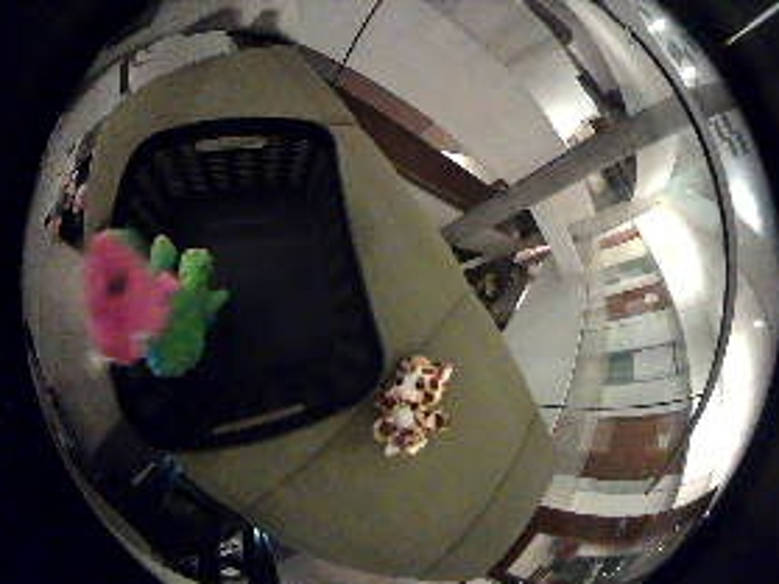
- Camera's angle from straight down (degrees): 32
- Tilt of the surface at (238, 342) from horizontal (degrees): 2
